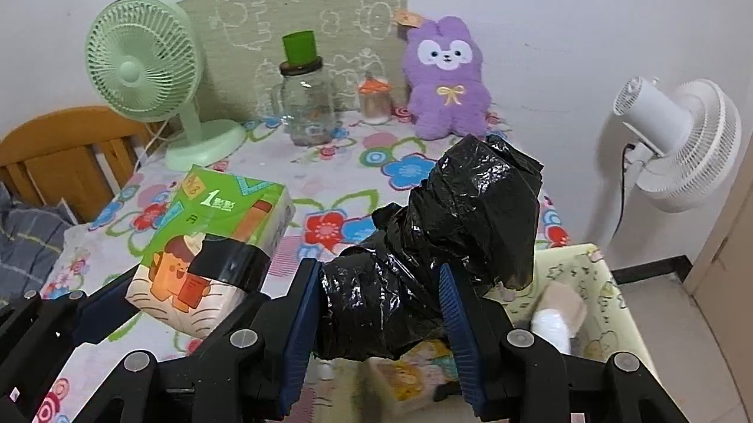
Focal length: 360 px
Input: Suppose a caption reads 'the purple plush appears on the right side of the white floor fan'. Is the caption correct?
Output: No
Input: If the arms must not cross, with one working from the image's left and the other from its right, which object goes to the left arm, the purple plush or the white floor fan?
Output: The purple plush
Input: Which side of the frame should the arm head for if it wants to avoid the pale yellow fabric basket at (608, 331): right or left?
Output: Left
